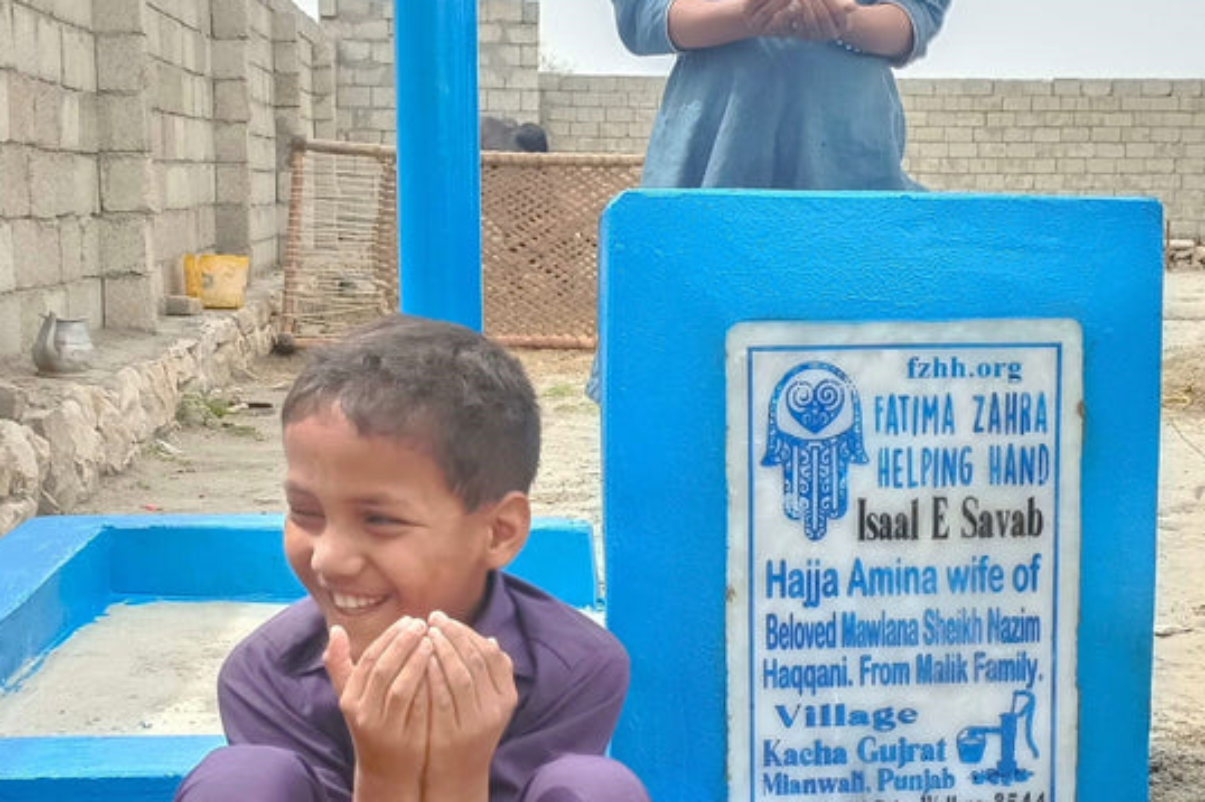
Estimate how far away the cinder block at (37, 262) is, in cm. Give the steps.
Endpoints: (36, 215), (42, 300)
Actual size ≈ 33.3 cm
Apparent size = √((42 - 36)² + (300 - 215)²) = 85 px
Focal length ≈ 1770 px
Depth = focal length · actual size / apparent size = 1770 · 33.3 / 85 = 693.4 cm
